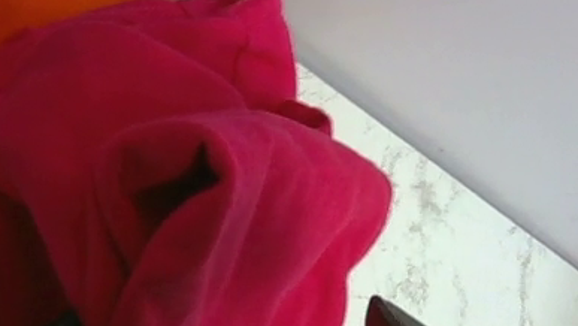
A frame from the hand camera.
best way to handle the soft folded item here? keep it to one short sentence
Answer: Pinch a raised fold and lift gently so it doesn't snag or drag.
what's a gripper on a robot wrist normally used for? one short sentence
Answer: It's used to grasp, hold and move objects.
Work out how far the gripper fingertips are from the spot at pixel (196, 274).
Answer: 35 mm
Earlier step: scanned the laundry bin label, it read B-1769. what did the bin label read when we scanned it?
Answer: B-1769
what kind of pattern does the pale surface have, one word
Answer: Marbled
